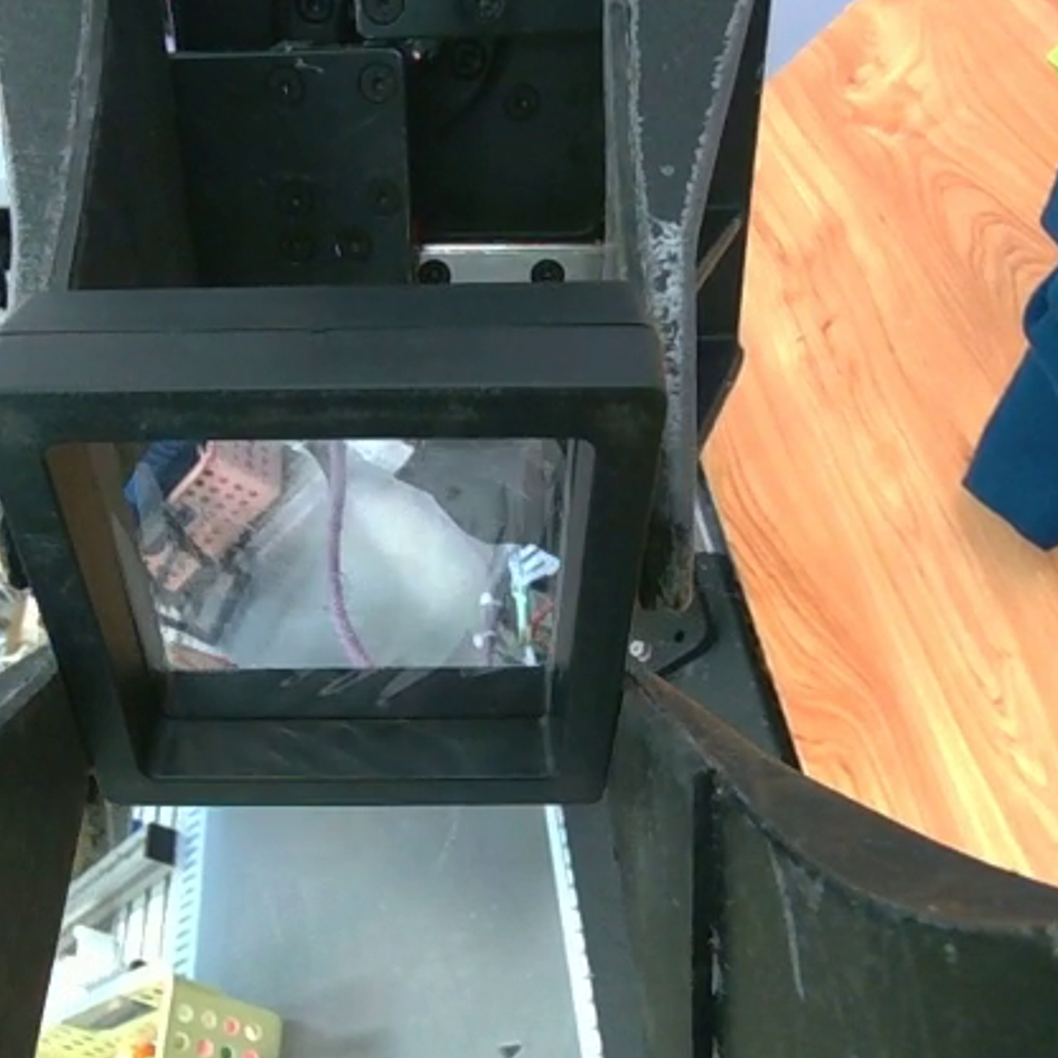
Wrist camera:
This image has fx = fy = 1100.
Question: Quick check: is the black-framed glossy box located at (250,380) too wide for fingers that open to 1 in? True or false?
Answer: True

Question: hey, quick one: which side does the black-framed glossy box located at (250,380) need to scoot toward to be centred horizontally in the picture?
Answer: right

